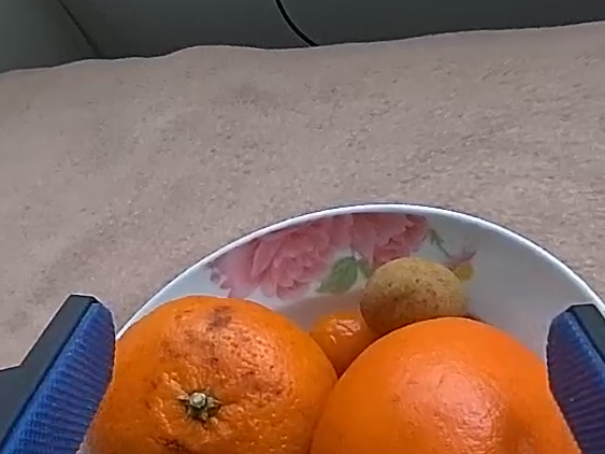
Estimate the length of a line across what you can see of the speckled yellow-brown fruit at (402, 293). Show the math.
Physical span ≈ 2.9 cm
Edge pixels: (361, 303), (459, 280)
Apparent span = √((459 - 361)² + (303 - 280)²) = 101 px
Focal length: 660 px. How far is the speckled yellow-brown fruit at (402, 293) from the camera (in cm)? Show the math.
Distance from the camera = focal length × physical span / apparent span = 660 × 2.9 / 101 = 19.0 cm
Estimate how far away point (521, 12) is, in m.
0.437
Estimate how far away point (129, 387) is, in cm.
15.6
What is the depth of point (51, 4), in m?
0.622
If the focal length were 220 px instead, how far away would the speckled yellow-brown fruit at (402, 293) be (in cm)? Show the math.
Distance from the camera = focal length × physical span / apparent span = 220 × 2.9 / 101 = 6.3 cm
